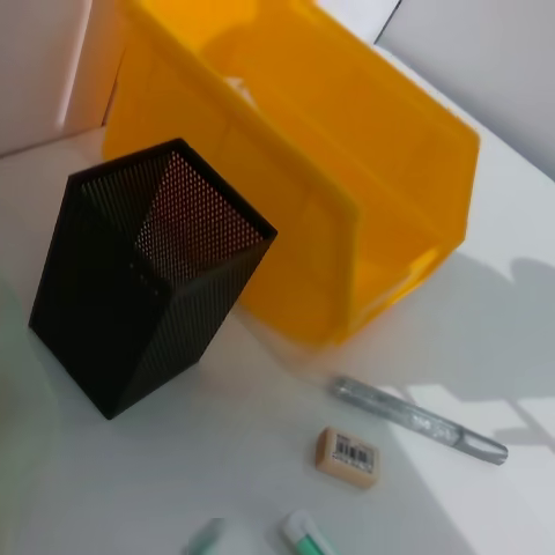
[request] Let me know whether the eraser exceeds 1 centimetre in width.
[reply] Yep.
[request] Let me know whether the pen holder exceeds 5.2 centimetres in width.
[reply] Yep.
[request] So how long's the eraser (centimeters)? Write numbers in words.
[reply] Four centimetres.
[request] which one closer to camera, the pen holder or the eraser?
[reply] The pen holder.
